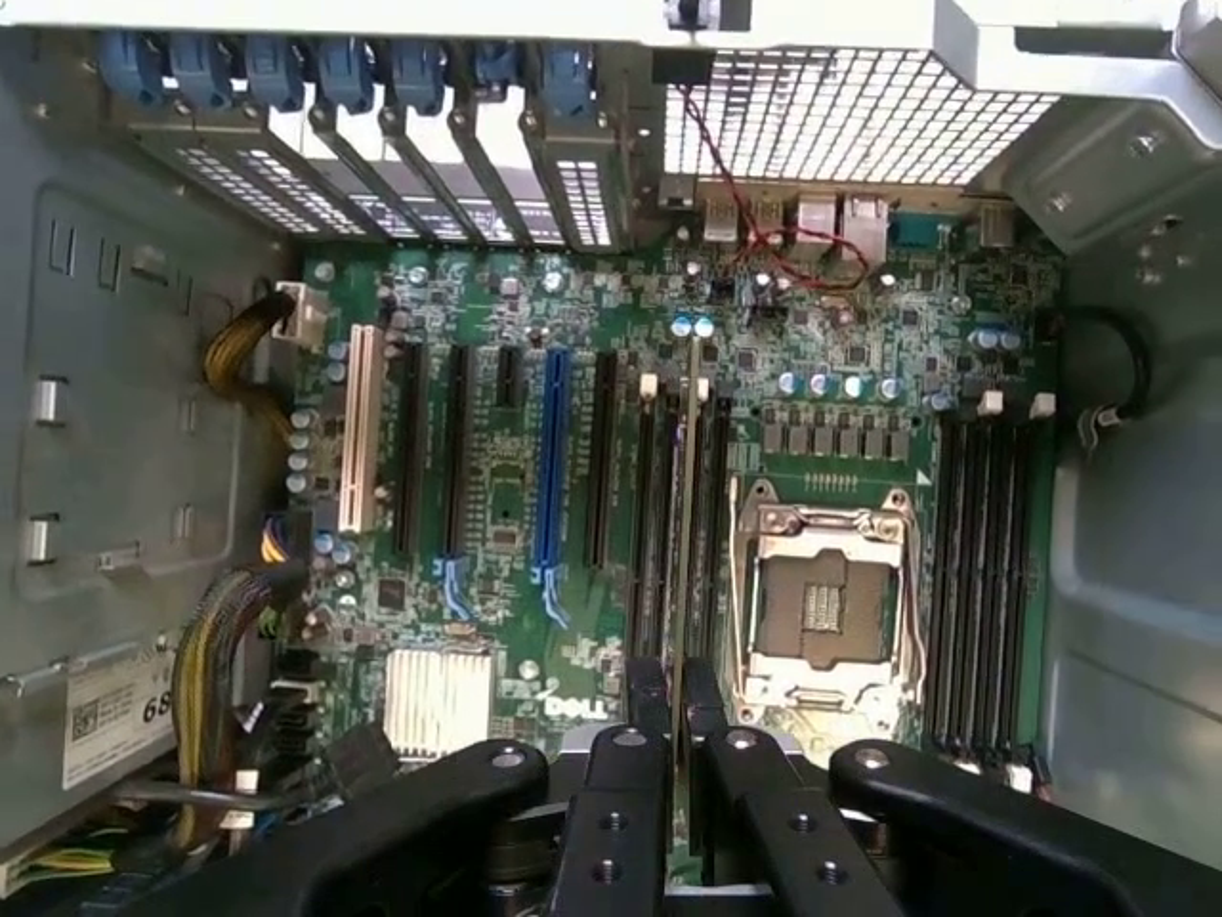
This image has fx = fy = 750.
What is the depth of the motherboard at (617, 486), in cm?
31.0
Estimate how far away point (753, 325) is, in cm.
31.3
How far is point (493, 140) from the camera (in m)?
0.219
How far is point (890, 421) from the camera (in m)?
0.309
